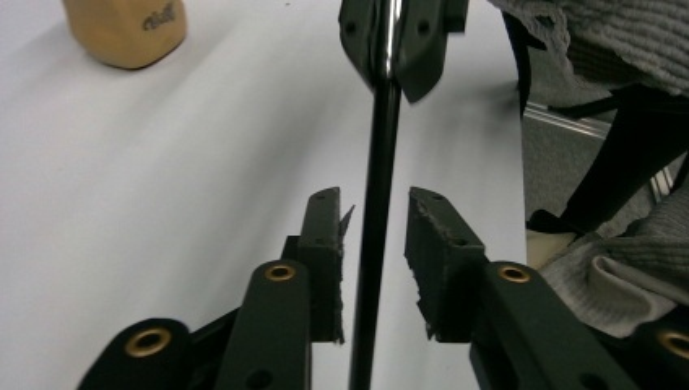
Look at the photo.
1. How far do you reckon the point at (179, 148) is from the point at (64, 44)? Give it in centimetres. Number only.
15.2
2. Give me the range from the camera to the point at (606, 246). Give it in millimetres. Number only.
289
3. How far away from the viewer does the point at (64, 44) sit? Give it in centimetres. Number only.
28.4
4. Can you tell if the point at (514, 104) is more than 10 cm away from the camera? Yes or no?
Yes.
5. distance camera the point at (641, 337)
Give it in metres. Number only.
0.060
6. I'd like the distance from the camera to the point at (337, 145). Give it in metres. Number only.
0.262
